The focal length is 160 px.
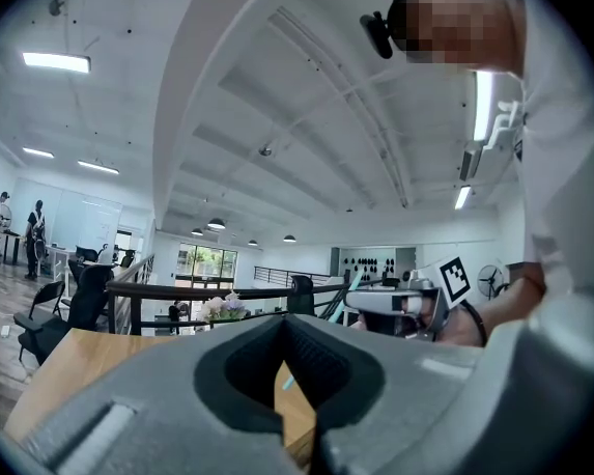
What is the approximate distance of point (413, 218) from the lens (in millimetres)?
4788

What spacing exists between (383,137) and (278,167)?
8.718 feet

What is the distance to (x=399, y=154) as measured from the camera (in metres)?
2.64

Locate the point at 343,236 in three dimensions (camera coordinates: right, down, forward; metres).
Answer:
(1.835, -0.024, 6.055)

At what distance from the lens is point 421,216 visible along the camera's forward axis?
462.8 cm

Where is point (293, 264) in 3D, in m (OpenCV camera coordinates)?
(-0.127, 1.183, 6.637)

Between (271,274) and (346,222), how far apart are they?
151.76 inches

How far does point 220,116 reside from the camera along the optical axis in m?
2.35

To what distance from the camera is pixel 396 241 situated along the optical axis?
198.76 inches

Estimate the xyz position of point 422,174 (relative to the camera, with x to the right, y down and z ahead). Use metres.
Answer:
(3.191, -1.584, 3.278)

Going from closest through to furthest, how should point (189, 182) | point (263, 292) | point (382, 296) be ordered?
point (382, 296)
point (263, 292)
point (189, 182)

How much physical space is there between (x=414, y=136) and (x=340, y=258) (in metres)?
5.04

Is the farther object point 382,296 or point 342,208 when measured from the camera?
point 342,208

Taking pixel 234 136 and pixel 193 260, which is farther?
pixel 193 260

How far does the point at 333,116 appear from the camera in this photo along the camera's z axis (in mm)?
2302

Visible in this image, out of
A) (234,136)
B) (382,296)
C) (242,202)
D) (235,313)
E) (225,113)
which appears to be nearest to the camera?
(382,296)

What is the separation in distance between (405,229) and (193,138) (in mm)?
6730

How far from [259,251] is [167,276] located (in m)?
4.46

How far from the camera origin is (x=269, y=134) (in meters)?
2.88

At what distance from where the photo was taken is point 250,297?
3.882 ft

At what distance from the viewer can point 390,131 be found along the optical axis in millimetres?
2162

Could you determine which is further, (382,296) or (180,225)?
(180,225)

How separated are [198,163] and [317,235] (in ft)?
16.35
